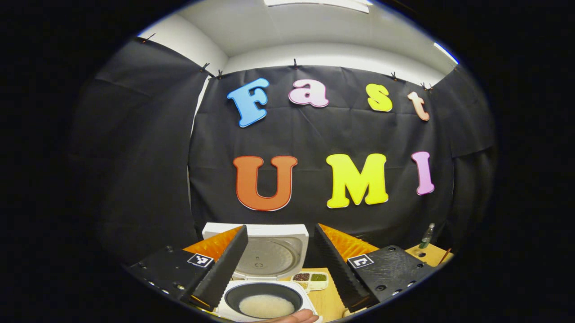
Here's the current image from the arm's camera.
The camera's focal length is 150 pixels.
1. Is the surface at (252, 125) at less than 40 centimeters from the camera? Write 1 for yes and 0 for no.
0
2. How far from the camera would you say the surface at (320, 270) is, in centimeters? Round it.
51 centimeters
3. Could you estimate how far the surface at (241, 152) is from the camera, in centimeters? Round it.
69 centimeters
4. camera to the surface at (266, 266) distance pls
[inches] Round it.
11 inches
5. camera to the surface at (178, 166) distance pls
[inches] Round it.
22 inches
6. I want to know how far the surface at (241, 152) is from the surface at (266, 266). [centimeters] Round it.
58 centimeters
